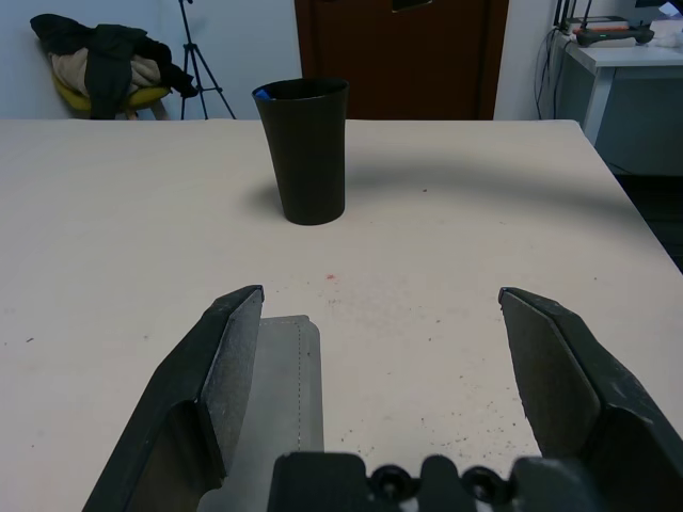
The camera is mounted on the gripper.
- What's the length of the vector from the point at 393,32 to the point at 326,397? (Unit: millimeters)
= 2021
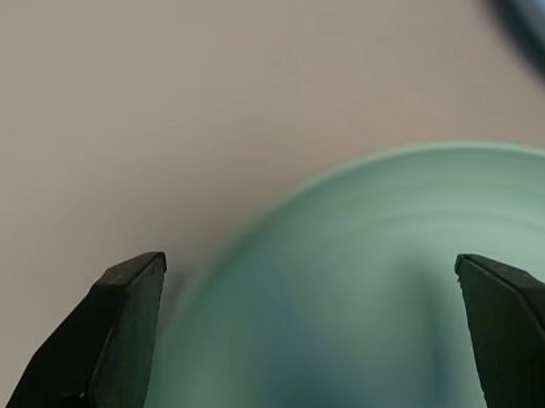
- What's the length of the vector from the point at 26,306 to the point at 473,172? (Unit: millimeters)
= 149
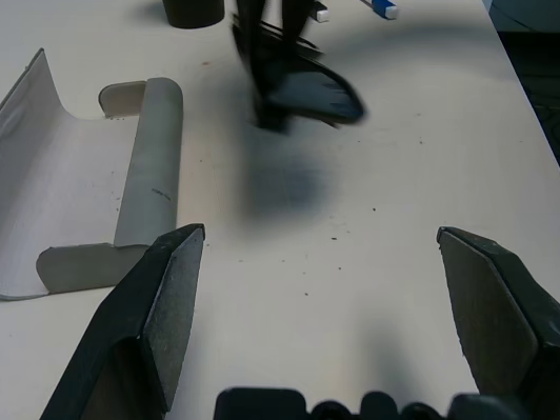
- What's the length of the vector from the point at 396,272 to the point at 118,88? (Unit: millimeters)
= 210
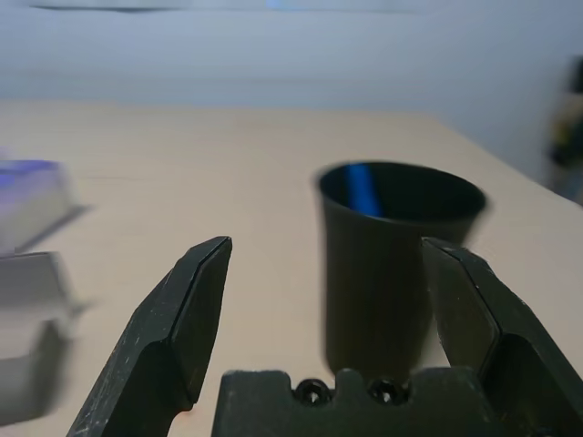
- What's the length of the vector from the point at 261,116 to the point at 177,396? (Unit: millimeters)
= 924
